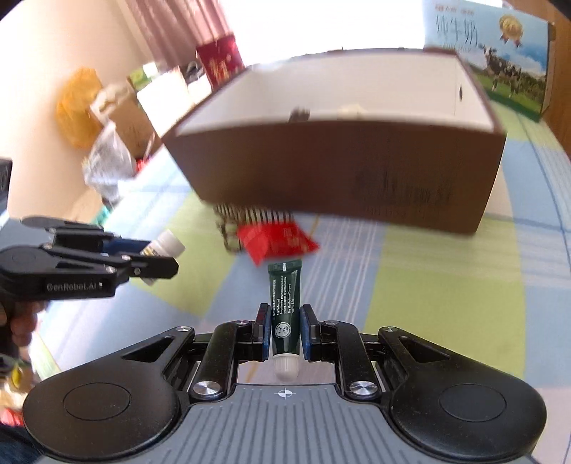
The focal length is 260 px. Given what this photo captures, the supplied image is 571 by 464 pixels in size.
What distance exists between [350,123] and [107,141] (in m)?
1.184

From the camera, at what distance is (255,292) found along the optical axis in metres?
0.245

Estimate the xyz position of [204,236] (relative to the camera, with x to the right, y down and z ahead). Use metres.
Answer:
(-0.097, -0.014, 0.313)

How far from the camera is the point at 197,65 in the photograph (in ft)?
3.979

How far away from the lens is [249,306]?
23.7cm

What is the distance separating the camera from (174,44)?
1314mm

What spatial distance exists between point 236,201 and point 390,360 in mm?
269

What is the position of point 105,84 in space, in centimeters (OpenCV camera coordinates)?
(-124.0, -112.8, 127.3)

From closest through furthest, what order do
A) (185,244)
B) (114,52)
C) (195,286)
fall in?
(195,286), (185,244), (114,52)

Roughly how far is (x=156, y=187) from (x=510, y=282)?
518mm

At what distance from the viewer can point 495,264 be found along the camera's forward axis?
18.7 cm

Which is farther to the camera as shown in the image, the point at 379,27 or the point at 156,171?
the point at 379,27

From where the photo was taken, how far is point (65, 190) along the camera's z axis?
3.998 ft

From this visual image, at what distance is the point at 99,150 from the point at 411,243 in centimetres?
123.3

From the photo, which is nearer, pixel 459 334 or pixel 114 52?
pixel 459 334

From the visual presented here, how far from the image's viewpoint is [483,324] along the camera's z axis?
0.163m

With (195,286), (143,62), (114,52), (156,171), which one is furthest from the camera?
(143,62)

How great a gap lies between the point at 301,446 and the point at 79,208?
1704mm

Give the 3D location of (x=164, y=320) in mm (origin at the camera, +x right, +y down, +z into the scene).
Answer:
(-125, 76, 251)

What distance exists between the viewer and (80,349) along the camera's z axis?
0.258 metres

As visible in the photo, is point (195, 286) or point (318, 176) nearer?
point (318, 176)

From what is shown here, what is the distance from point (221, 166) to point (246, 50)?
4.775 ft

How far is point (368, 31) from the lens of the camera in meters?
1.112
